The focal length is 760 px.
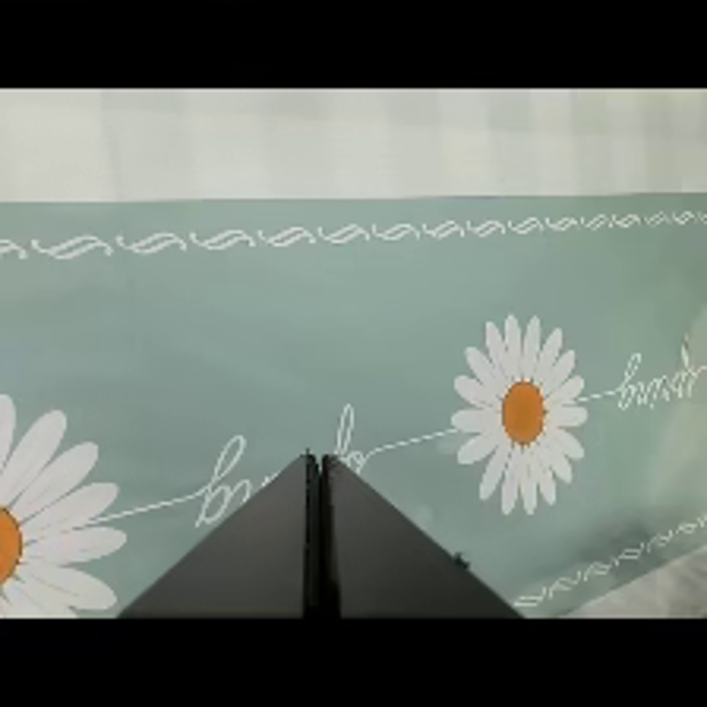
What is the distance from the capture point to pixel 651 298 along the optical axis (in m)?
0.543

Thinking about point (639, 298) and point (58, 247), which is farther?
point (639, 298)

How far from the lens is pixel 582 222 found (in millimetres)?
501

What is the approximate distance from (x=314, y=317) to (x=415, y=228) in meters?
0.085

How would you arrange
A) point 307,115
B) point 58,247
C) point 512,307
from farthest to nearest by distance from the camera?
point 512,307, point 307,115, point 58,247

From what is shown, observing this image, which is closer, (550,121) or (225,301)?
(225,301)

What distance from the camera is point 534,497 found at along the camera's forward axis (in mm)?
468

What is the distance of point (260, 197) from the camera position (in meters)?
0.364

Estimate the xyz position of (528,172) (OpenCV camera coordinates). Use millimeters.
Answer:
(124, -121, 472)

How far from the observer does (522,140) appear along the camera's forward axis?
0.470 metres

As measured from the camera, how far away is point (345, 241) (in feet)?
1.285

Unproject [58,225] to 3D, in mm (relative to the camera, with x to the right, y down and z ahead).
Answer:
(-111, -57, 310)

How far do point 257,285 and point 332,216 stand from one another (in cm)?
5.9

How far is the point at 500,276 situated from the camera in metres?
0.456

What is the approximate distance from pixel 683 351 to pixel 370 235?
297 millimetres

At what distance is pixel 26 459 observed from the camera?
0.301m

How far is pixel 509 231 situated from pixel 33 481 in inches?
12.04

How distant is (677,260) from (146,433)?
1.388 feet

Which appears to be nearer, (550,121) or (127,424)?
(127,424)

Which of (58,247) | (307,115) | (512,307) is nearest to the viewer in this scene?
(58,247)

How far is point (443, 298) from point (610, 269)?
15.7 cm

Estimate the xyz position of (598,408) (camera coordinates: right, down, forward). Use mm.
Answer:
(179, 29, 505)

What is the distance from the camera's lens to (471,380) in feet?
1.444
